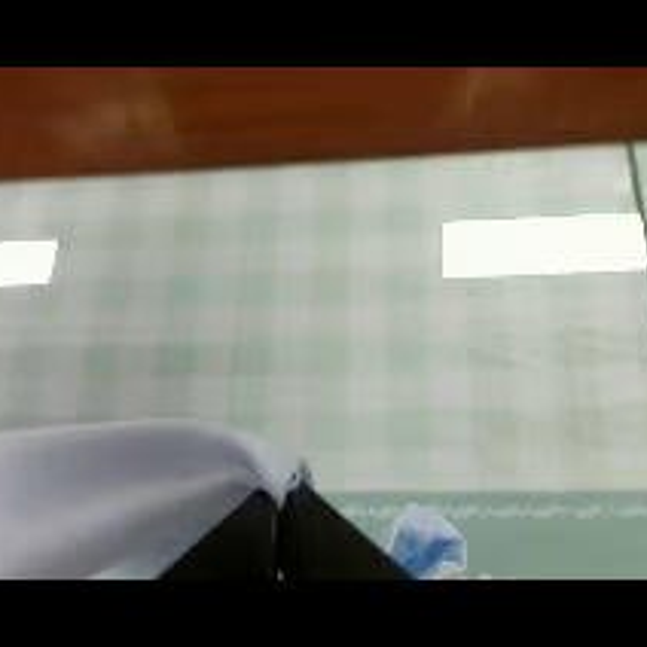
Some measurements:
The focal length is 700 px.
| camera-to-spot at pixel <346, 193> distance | 795 mm. |
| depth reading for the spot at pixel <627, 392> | 672 mm. |
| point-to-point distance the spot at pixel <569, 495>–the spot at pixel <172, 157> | 575 mm. |
